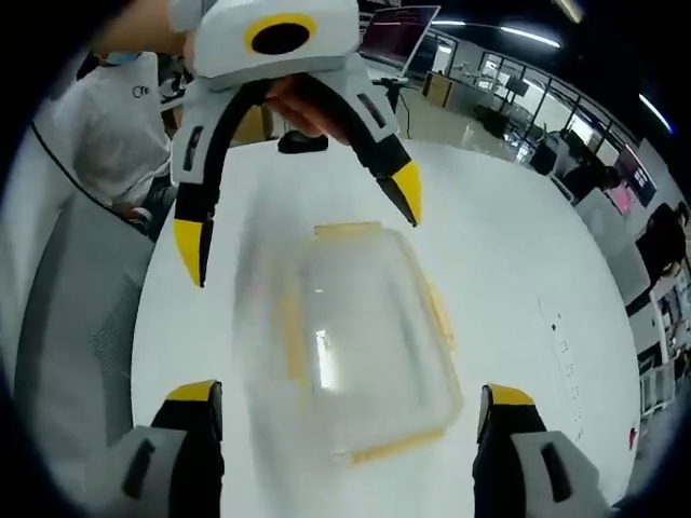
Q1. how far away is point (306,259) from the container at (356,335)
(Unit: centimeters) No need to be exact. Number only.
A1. 10

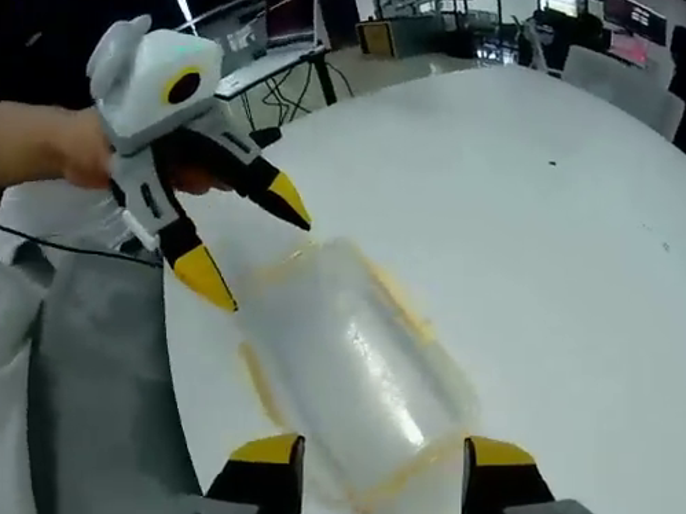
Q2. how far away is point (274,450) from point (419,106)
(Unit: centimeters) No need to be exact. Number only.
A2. 63

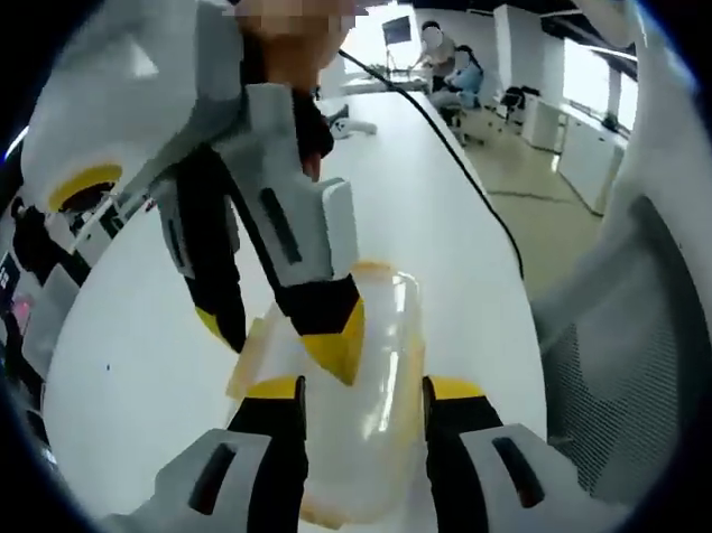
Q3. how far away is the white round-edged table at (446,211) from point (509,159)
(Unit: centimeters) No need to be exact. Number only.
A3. 265

